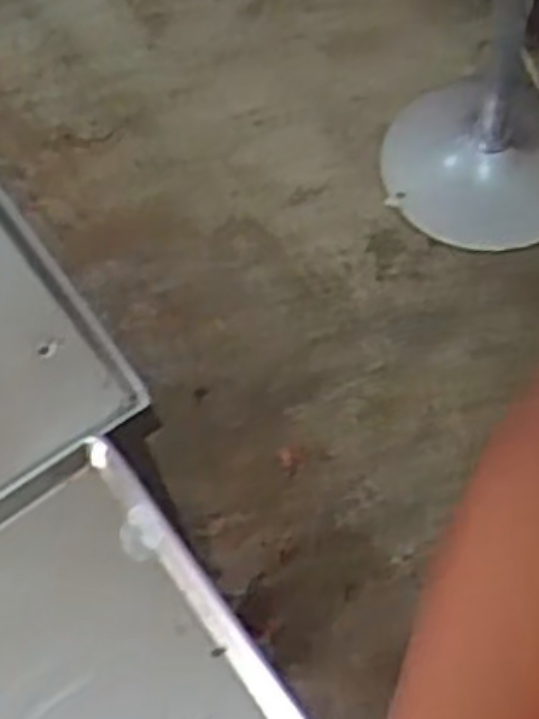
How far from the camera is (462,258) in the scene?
6.199 feet

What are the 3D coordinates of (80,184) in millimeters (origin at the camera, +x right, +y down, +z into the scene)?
(-355, -333, 2024)

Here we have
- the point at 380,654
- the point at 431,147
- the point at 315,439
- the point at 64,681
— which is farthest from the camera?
the point at 431,147

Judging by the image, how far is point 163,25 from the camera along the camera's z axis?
2345 millimetres

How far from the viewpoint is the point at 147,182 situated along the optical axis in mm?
2024

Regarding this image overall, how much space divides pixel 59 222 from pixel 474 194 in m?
0.759

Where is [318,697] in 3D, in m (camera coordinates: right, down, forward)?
(0.072, 0.471, 1.536)

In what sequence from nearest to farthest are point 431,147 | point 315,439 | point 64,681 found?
point 64,681
point 315,439
point 431,147

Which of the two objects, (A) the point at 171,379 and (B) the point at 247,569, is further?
(A) the point at 171,379

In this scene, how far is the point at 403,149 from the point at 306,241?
0.253 m

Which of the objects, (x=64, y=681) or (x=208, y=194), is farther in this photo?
(x=208, y=194)

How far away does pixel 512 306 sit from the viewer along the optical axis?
1.731 metres

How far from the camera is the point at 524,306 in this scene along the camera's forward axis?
5.706 ft

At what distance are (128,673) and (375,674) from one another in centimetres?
89.3

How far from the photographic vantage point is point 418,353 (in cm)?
177.4

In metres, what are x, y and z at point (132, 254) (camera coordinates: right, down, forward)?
(-0.246, -0.191, 1.938)

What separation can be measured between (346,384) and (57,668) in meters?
1.076

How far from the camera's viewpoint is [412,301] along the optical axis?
6.042ft

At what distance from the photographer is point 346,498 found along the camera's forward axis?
166.6 cm

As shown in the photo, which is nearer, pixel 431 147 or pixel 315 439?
pixel 315 439

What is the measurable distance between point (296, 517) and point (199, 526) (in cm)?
14.7

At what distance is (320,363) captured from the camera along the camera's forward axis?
178.3 centimetres

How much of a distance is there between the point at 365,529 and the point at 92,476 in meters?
0.907
